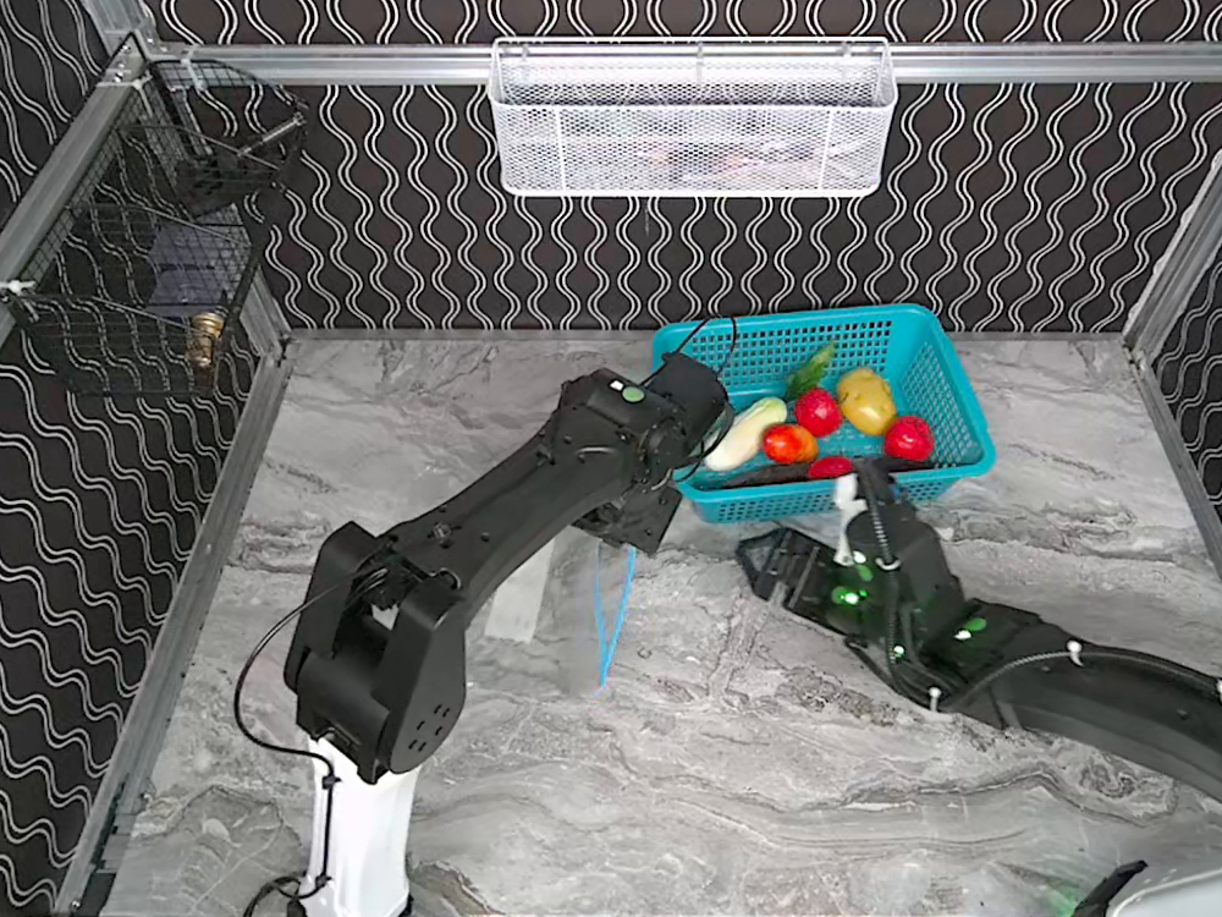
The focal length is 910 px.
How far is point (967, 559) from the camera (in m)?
1.01
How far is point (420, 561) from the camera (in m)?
0.52
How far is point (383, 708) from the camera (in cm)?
51.0
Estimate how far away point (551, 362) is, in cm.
120.9
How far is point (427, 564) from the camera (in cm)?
51.7
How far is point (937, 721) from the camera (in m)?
0.90
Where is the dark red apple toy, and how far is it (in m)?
(819, 413), 1.078 m
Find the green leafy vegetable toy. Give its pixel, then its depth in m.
(808, 378), 1.116 m
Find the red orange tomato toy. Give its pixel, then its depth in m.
(785, 443), 1.045 m
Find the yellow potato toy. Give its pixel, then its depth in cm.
(864, 400), 110.3 cm
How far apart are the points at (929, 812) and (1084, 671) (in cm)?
34.3
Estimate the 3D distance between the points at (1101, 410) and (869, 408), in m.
0.31
